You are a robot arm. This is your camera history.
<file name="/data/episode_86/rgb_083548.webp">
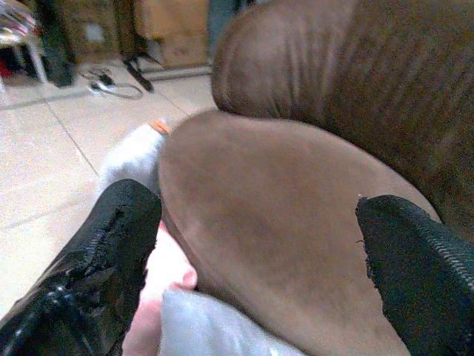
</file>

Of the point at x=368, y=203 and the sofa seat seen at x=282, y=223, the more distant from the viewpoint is the sofa seat seen at x=282, y=223.
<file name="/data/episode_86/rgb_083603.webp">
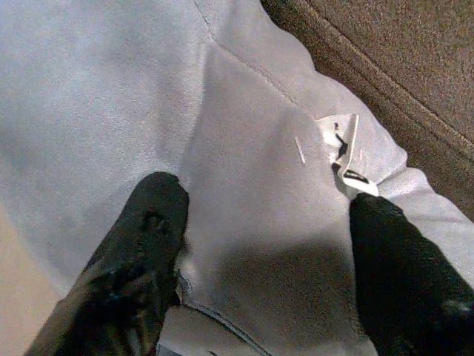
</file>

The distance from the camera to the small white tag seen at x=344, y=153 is 0.089 m.
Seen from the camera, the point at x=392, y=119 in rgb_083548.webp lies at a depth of 0.683 m.
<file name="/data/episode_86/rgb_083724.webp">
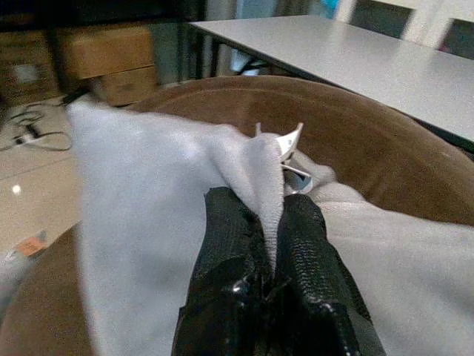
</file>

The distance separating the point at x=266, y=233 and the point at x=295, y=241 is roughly 0.008 m.
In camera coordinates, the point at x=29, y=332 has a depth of 0.495 m.
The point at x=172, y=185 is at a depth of 0.114 m.
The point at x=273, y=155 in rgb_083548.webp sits 0.635 m from the camera.
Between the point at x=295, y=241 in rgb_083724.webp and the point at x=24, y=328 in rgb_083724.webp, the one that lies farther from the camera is the point at x=24, y=328 in rgb_083724.webp.
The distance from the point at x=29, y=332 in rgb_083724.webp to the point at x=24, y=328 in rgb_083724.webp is 0.015 m.
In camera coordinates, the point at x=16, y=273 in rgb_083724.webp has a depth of 0.618 m.
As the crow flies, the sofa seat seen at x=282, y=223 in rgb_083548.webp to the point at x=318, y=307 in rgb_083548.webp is 0.140 m.
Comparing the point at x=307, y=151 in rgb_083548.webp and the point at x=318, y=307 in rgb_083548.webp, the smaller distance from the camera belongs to the point at x=318, y=307 in rgb_083548.webp.
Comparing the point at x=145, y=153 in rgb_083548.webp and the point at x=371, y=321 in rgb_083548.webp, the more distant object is the point at x=145, y=153 in rgb_083548.webp.
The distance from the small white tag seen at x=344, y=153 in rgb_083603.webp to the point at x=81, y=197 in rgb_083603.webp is 0.090 m.
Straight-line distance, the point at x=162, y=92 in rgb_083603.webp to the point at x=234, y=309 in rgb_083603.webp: 0.071 m.
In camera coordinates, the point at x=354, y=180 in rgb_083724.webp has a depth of 0.495 m.
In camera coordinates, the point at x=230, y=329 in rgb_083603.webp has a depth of 0.092 m.
